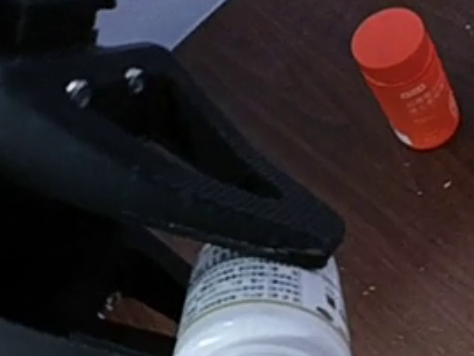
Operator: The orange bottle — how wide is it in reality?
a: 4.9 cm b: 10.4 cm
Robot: a
